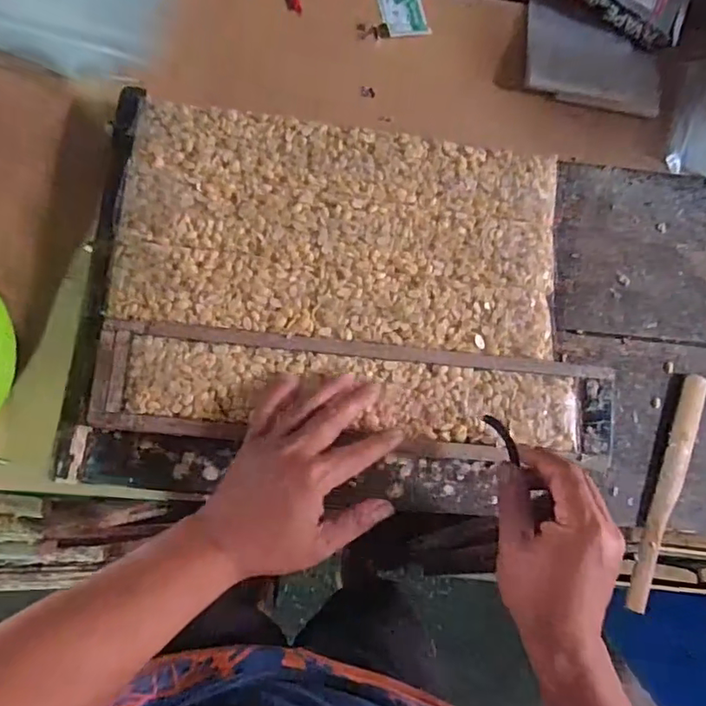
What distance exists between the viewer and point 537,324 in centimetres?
47.1

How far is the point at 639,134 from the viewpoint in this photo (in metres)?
0.58

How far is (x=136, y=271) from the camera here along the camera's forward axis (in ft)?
1.46

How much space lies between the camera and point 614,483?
1.606 feet

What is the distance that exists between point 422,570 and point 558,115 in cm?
98.9

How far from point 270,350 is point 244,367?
0.03 meters

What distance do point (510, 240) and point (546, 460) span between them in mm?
205

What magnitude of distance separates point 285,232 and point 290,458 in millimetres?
196

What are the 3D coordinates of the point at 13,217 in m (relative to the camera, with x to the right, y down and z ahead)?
(-0.298, -0.118, 0.490)

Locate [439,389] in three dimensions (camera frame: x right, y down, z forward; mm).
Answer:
(73, 32, 452)

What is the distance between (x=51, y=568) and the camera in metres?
0.51

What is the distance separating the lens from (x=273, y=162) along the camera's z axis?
476mm

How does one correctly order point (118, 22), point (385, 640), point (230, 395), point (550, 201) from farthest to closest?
point (385, 640), point (118, 22), point (550, 201), point (230, 395)

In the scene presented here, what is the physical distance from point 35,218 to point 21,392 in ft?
0.51

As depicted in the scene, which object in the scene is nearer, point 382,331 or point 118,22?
point 382,331

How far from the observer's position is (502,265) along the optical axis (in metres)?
0.48

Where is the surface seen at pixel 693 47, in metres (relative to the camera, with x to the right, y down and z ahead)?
(0.366, -0.326, 0.592)

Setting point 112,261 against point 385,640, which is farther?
point 385,640

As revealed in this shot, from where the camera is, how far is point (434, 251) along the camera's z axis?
477 millimetres

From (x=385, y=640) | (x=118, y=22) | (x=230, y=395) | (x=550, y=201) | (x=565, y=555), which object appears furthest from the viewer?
(x=385, y=640)

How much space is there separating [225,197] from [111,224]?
0.10 m

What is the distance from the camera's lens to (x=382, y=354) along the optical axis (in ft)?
1.50

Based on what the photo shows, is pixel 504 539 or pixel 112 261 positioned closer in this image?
pixel 504 539
